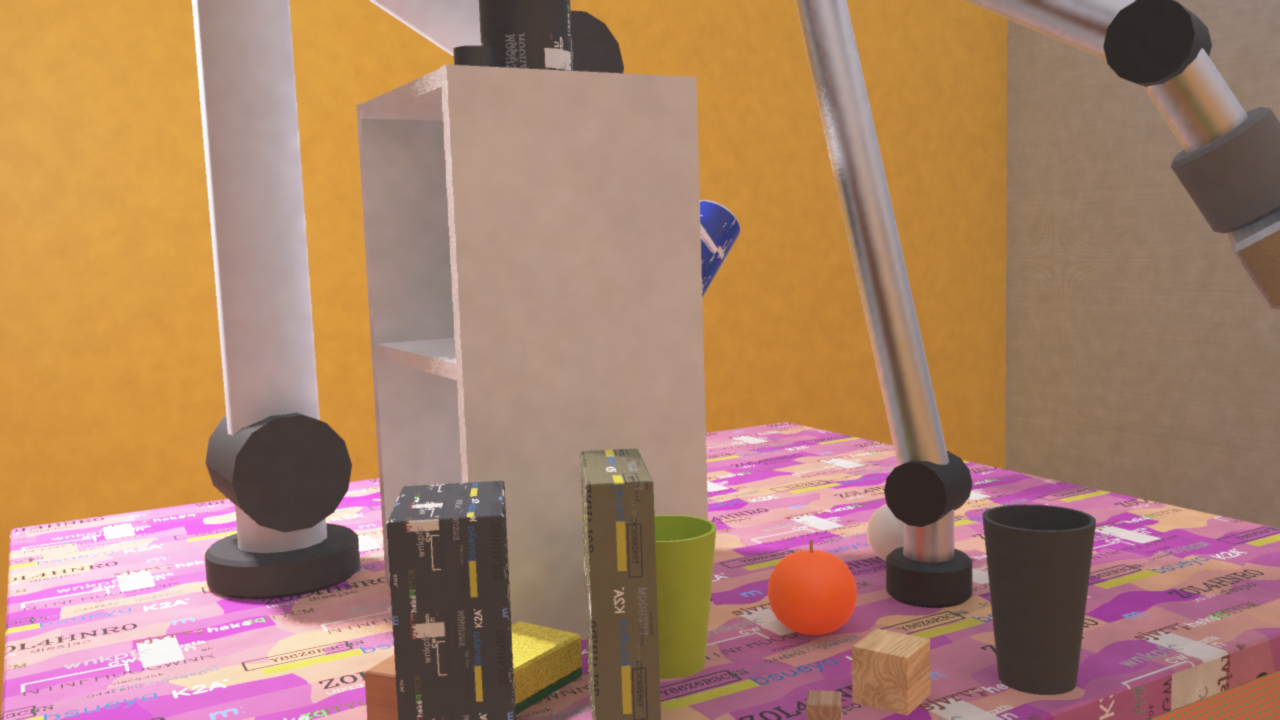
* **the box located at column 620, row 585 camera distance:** 632mm
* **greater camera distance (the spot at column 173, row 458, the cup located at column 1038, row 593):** the spot at column 173, row 458
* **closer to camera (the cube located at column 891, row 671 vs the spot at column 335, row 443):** the cube located at column 891, row 671
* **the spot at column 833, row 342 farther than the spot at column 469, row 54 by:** 3621mm
